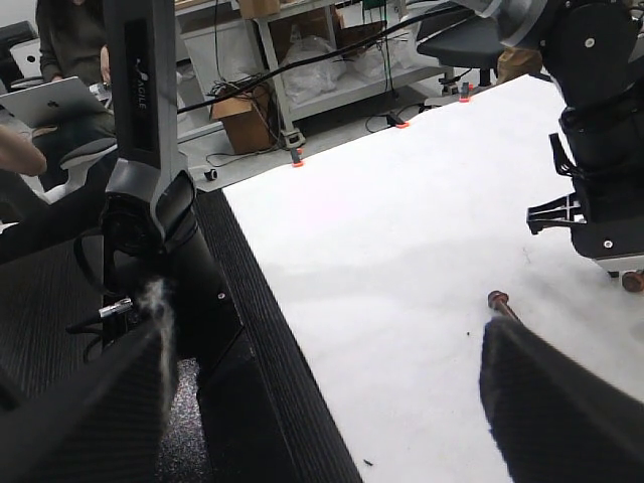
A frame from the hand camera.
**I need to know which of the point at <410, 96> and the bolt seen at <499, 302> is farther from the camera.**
the point at <410, 96>

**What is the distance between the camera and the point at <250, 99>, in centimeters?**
about 270.5 cm

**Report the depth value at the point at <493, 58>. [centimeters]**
about 222.5 cm

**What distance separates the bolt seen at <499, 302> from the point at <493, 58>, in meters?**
about 1.997 m

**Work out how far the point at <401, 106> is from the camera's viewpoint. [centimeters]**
about 297.3 cm

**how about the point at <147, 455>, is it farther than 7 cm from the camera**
yes

